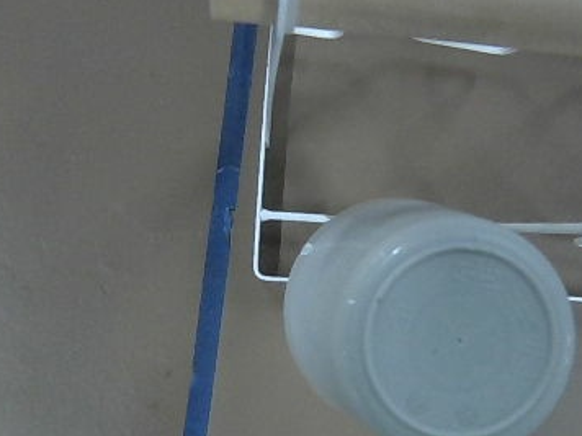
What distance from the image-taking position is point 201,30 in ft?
1.069

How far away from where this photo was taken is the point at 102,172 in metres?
0.322

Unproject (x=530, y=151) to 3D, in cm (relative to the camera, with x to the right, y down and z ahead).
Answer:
(10.3, -2.9, 32.6)

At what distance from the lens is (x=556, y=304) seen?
170 millimetres

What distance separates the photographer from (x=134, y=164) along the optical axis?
0.323 metres

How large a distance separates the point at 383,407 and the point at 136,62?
0.682 feet

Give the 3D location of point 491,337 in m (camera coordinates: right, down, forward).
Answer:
(0.045, 0.027, 0.169)

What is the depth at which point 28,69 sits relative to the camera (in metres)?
0.323

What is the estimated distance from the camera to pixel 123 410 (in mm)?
319

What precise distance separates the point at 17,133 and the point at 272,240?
114 mm

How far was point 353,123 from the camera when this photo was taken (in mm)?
324

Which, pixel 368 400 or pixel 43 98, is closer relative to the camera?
pixel 368 400

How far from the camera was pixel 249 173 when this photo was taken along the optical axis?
323 millimetres

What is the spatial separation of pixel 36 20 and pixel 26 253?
0.096 metres

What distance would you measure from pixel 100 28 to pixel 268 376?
0.528 feet

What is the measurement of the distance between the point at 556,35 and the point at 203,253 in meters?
0.196

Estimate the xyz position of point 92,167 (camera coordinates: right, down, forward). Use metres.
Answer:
(-0.082, -0.021, 0.322)

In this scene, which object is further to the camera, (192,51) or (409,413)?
(192,51)

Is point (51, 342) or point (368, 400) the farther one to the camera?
point (51, 342)

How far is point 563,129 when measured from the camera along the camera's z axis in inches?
12.85
